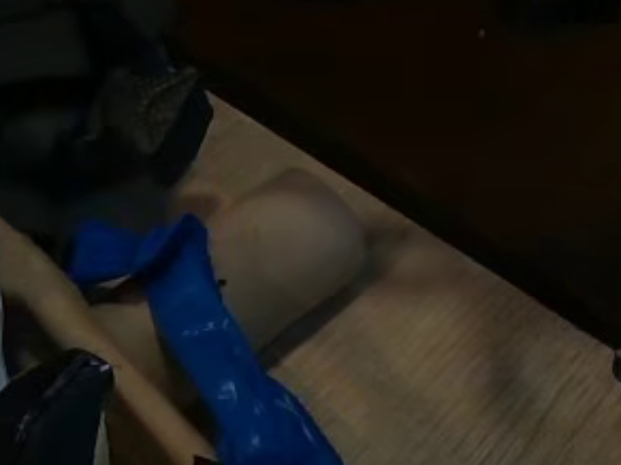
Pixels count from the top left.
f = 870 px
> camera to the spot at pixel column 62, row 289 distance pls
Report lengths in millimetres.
Approx. 213 mm.
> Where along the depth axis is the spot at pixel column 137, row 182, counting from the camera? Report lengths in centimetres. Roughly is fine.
Approx. 26 cm.
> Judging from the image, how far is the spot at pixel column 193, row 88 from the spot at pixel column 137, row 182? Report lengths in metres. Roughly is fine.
Approx. 0.03 m.
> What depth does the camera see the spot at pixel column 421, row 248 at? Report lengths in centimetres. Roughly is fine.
Approx. 30 cm.
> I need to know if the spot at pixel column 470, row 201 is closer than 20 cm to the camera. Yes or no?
No.
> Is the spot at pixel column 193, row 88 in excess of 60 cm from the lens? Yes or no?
No.
